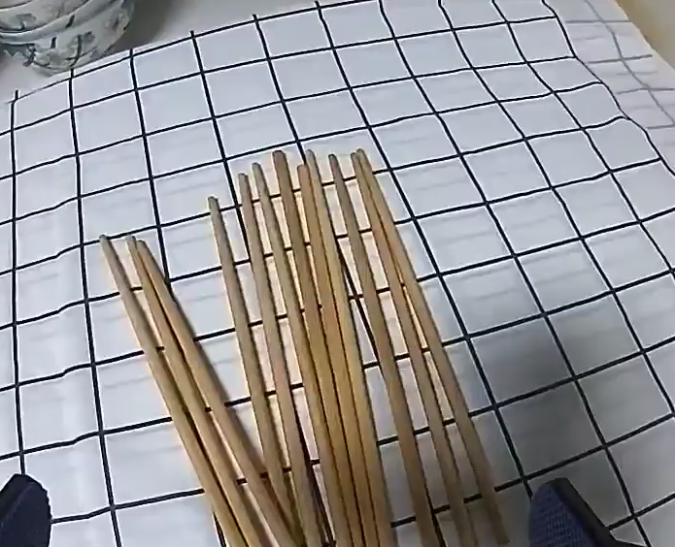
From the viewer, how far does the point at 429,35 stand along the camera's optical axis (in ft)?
1.390

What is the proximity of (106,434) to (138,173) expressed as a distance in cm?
17.1

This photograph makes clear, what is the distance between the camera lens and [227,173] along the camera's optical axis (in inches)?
14.20

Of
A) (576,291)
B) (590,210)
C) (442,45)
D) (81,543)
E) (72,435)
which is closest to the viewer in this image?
(81,543)

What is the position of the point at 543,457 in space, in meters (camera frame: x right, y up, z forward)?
(0.101, -0.087, 0.267)

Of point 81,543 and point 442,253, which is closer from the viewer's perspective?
point 81,543

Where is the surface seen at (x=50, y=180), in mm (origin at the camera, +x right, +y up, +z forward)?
(-187, 64, 358)

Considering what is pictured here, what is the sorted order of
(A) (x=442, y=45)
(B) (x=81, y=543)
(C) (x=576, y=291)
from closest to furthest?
(B) (x=81, y=543)
(C) (x=576, y=291)
(A) (x=442, y=45)

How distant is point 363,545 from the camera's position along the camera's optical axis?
24.5 cm

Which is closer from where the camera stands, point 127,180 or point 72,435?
point 72,435

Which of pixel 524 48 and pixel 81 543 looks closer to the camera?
pixel 81 543

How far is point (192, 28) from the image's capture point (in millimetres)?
450

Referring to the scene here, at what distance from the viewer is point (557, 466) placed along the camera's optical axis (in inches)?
10.43

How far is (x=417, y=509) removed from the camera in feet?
0.832

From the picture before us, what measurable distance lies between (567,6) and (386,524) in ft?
1.405

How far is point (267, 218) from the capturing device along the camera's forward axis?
1.107 ft

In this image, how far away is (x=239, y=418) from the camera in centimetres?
27.8

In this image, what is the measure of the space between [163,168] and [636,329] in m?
0.300

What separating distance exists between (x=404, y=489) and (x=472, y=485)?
0.033m

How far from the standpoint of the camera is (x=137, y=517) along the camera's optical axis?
0.248 m

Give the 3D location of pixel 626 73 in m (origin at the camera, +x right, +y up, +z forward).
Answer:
(0.237, 0.165, 0.425)

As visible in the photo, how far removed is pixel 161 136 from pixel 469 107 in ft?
0.683

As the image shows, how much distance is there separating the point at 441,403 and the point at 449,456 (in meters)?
0.028
